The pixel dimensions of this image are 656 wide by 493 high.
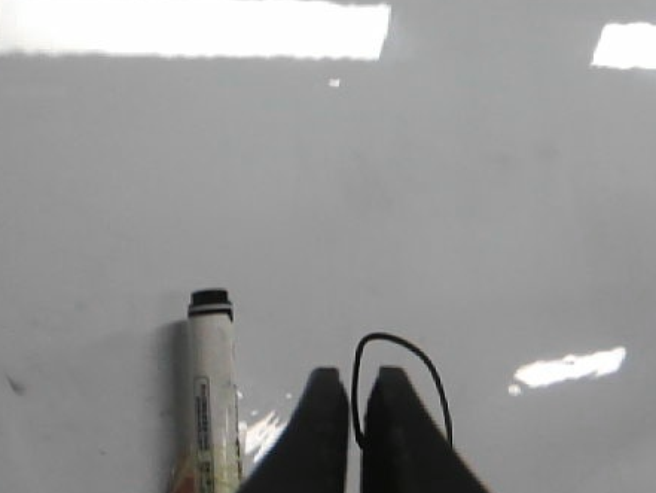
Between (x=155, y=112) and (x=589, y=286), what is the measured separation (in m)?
0.224

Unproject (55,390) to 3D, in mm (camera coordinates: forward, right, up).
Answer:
(255, -91, -48)

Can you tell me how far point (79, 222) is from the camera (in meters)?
0.265

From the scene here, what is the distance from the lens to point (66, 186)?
265mm

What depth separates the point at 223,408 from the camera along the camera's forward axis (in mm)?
254

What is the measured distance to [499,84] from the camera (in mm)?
357

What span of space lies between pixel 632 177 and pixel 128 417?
0.280 meters

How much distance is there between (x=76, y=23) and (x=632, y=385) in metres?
0.301

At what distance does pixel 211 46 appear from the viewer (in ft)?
0.970

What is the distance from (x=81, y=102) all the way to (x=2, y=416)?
0.364 feet

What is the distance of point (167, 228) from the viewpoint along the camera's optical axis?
278 mm

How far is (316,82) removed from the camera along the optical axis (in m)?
0.314

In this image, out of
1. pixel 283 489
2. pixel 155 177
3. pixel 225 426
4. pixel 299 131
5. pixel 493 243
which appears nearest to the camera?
pixel 283 489

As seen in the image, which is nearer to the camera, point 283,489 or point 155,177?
point 283,489

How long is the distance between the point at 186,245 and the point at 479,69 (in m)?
0.170

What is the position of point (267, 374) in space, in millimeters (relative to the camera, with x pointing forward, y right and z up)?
(286, -23, -49)

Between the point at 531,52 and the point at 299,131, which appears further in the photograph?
the point at 531,52

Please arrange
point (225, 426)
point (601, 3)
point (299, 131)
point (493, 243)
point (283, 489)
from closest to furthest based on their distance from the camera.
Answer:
point (283, 489), point (225, 426), point (299, 131), point (493, 243), point (601, 3)

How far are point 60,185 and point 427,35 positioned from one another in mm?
180

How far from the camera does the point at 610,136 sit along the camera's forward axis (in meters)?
0.384

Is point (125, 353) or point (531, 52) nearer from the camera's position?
point (125, 353)

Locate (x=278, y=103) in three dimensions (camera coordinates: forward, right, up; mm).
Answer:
(305, -20, 60)

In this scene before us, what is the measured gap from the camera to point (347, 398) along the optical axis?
101mm
